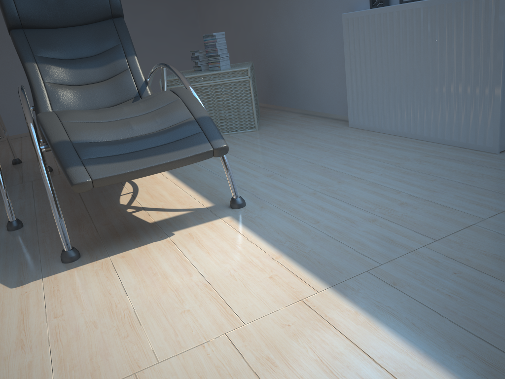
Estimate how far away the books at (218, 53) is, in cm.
363.9
